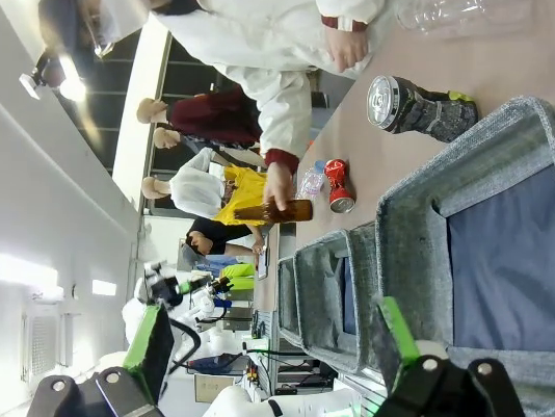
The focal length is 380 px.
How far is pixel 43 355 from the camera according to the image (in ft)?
7.940

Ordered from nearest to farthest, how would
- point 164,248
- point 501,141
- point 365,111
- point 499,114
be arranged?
point 499,114 → point 501,141 → point 365,111 → point 164,248

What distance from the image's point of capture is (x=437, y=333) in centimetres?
42.3

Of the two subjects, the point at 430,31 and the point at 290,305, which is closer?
the point at 430,31

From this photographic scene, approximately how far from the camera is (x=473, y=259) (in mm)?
382

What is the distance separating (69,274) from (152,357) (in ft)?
11.813

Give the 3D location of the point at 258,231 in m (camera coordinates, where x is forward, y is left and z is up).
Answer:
(3.041, 0.154, -0.184)

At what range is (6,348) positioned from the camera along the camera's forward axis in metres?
1.943

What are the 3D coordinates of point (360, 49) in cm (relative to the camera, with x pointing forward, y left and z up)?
(66.4, -15.9, 30.1)

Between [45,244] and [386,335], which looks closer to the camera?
[386,335]

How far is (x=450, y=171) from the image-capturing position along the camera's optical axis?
0.361 m

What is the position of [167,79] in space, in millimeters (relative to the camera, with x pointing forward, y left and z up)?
(5476, 1690, 2009)

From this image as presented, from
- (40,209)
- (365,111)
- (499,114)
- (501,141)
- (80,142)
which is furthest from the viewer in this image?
(80,142)

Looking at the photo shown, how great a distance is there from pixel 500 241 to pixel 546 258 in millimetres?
68

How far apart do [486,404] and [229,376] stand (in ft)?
10.275

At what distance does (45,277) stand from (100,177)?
1646 mm

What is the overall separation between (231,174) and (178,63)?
3468mm

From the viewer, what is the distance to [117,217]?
4.656 meters

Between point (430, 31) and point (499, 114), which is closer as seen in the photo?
point (499, 114)

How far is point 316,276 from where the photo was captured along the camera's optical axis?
2.628 feet

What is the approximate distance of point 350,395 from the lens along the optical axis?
3.218 ft

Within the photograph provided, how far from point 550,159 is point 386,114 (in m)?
0.171

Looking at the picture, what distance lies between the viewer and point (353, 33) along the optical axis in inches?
24.99
